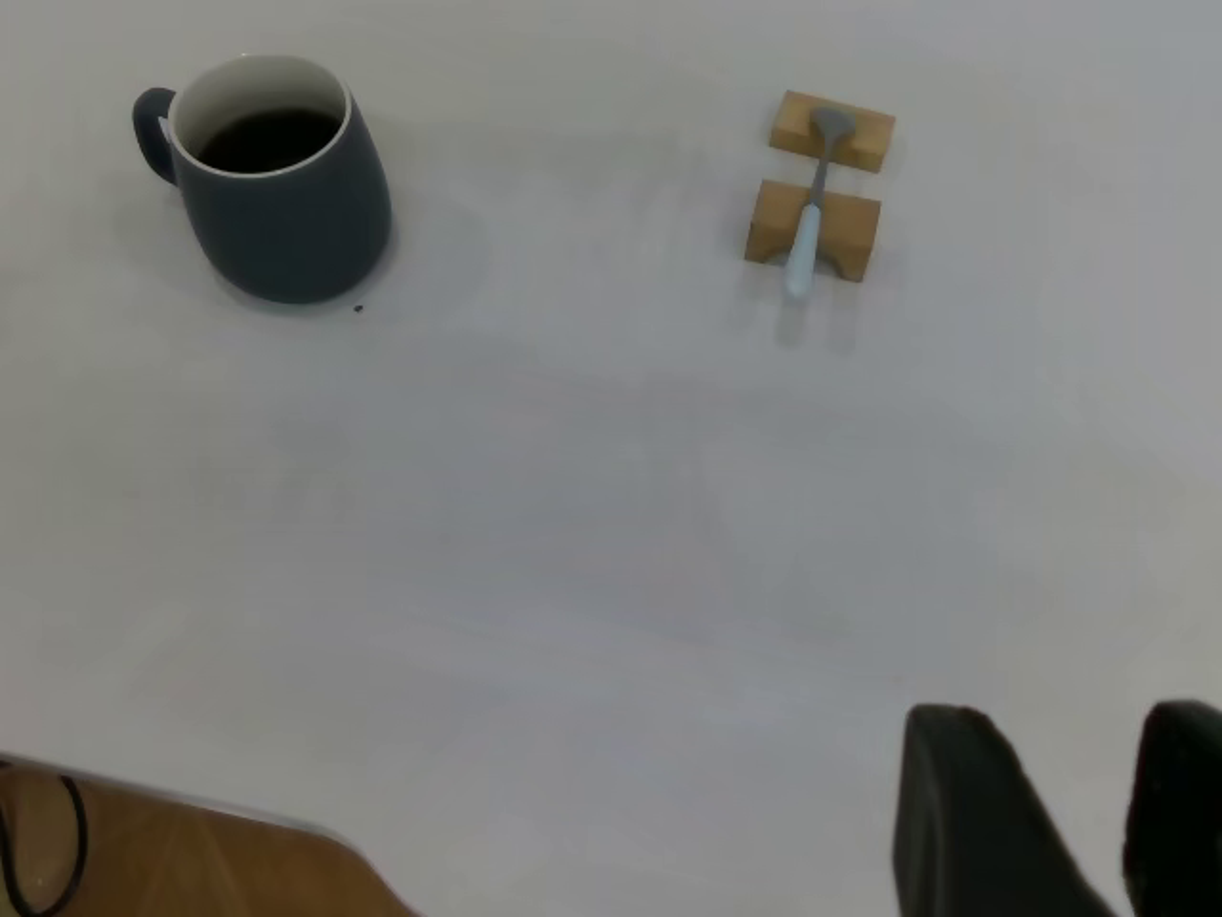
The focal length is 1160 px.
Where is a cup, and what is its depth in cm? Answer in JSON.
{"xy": [294, 230], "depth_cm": 51.9}
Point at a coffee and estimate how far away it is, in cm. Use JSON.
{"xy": [264, 142], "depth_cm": 55.4}
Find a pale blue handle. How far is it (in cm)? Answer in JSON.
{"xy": [799, 268], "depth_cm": 53.5}
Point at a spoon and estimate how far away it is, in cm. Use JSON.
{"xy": [833, 123], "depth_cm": 60.1}
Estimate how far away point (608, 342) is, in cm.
55.5
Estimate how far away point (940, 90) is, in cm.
63.7
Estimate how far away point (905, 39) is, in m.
0.655
